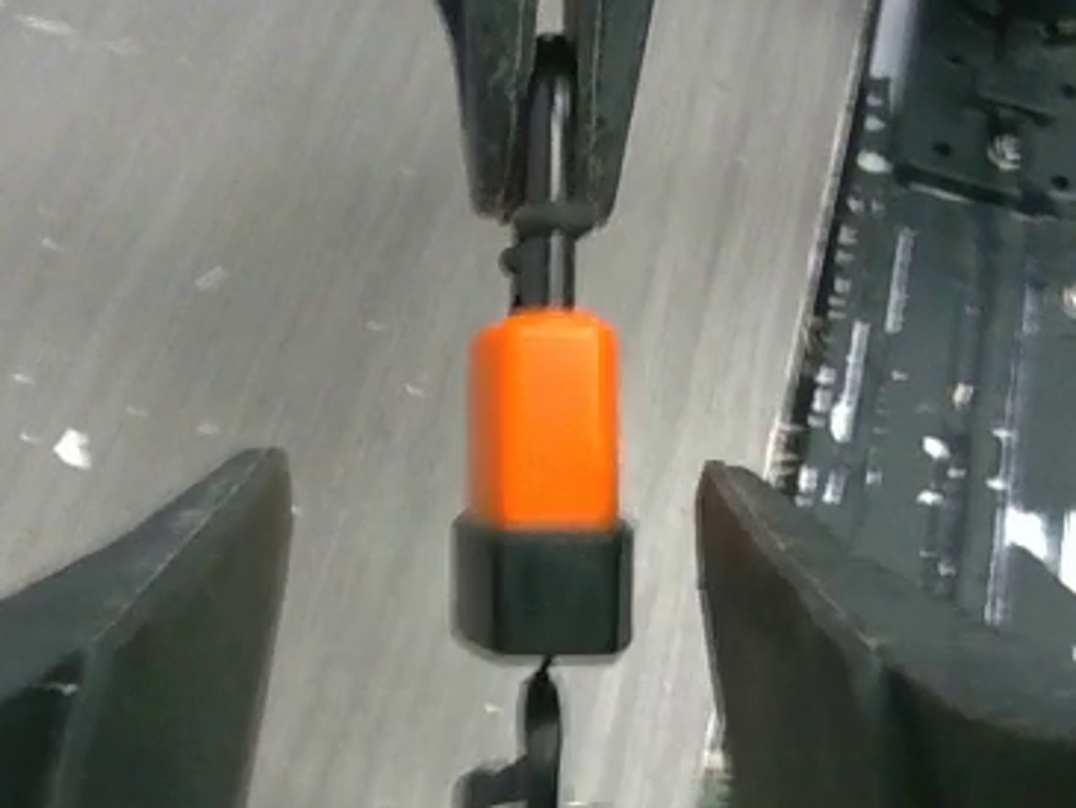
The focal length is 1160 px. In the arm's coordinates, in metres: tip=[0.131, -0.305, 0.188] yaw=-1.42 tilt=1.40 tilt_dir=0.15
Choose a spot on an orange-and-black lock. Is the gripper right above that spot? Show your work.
Orange-and-black lock: pixel (546, 541)
Where the gripper would land: (487, 478)
Error right in the image ≈ 0.006 m
Error up in the image ≈ -0.011 m
Image right, in the arm's axes = (cos(yaw), sin(yaw)) = (cos(-1.42), sin(-1.42)) = (0.150, -0.989)
Image up, in the arm's axes = (-sin(yaw), cos(yaw)) = (0.989, 0.150)
Move = error right × image right + error up × image up = 0.006 × (0.150, -0.989) + (-0.011) × (0.989, 0.150) = (-0.010, -0.008) m
Target = tip + move = (0.131, -0.305) + (-0.010, -0.008) = (0.121, -0.313) m
Length of the move = √((-0.010)² + (-0.008)²) = 0.013 m
Lined up (within 0.02 m)? 0.013 < 0.02, so yes
